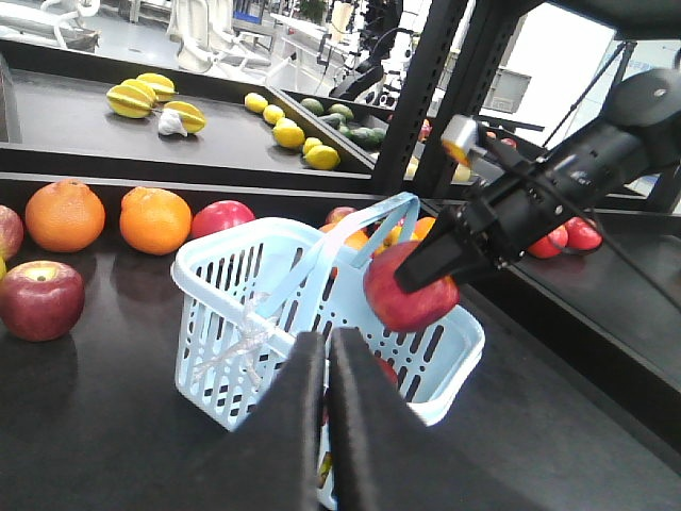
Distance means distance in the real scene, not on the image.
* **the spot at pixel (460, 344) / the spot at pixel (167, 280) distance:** 38.8cm
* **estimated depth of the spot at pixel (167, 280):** 69.1cm
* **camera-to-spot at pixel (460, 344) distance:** 50.9cm
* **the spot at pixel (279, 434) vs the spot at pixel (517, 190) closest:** the spot at pixel (279, 434)
